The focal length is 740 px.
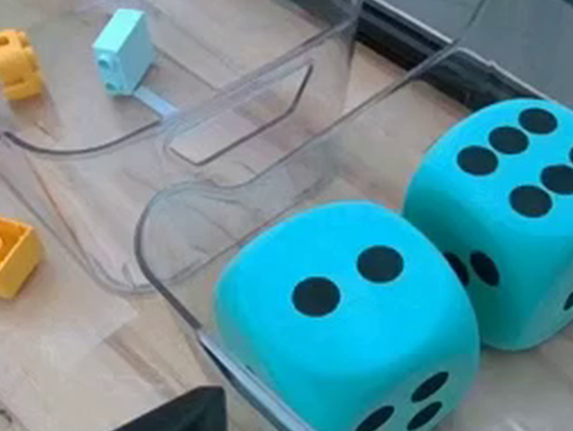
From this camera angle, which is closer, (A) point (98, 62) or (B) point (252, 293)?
(B) point (252, 293)

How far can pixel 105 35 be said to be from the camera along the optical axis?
0.446 m

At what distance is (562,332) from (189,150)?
9.04 inches

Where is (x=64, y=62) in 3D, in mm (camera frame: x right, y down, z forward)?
(-136, -94, 492)

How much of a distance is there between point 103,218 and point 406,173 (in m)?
0.166

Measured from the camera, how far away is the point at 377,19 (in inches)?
19.09

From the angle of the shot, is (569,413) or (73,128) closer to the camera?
(569,413)

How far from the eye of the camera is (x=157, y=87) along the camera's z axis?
1.551 ft

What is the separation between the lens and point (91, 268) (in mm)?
385

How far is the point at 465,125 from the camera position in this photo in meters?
0.314

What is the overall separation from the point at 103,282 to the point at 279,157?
0.121 metres

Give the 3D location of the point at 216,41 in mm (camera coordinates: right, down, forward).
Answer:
(-43, -110, 499)

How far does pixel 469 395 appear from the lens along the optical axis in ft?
1.061

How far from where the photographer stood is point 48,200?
0.418 meters

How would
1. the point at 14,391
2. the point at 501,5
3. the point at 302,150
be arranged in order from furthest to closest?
the point at 302,150 → the point at 501,5 → the point at 14,391

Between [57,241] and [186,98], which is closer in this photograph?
[57,241]

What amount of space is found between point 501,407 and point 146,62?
29.8 centimetres

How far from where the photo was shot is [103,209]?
40.7 centimetres

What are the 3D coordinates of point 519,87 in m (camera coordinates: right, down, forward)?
(0.139, -0.076, 0.432)

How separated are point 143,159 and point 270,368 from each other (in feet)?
0.554

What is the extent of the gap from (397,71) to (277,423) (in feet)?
0.964

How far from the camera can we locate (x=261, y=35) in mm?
502

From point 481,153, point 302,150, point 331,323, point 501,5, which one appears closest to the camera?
point 331,323
